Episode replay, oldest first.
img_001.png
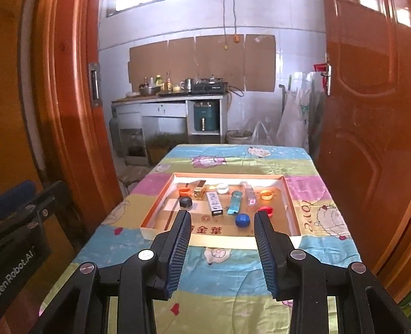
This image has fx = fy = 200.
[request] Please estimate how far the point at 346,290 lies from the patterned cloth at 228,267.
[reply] 27.8 cm
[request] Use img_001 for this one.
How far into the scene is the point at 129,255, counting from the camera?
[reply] 34.0 cm
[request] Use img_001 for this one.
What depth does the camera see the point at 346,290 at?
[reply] 5.7 cm
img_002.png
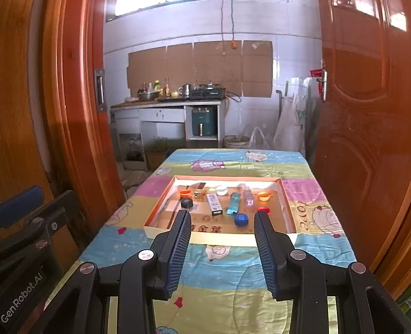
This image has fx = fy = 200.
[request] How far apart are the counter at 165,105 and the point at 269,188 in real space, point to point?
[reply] 156.1 cm
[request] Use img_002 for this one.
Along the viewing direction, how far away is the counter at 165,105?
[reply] 185.2 cm
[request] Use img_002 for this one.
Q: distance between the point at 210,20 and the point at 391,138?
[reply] 224.0 cm
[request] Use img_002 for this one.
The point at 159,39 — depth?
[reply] 211.0 cm
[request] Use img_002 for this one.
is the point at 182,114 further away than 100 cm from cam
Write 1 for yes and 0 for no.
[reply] 1
